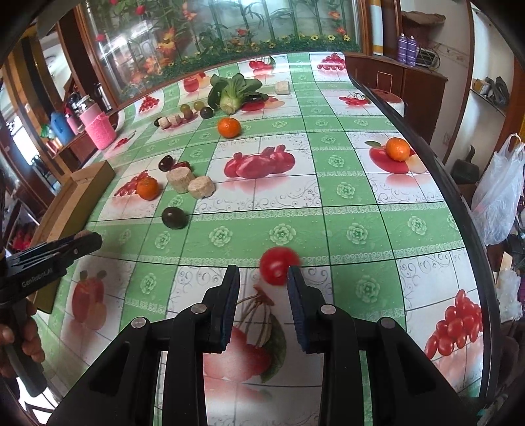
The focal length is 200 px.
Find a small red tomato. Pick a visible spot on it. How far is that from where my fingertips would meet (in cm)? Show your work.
Where the fingertips would meet: at (262, 274), depth ≈ 12.9 cm
Small red tomato: at (279, 265), depth ≈ 13.6 cm
Ahead = object depth - fingertip depth = 13.6 - 12.9 = 0.7 cm
Right of the fingertips ≈ 1.2 cm
Down from the fingertips ≈ -0.4 cm
Total distance = sqrt(ahead^2 + right^2 + down^2) = sqrt(0.7^2 + 1.2^2 + (-0.4)^2) = 1.4 cm
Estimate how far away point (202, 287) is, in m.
0.158
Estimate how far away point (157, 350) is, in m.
0.060
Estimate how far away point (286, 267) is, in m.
0.135
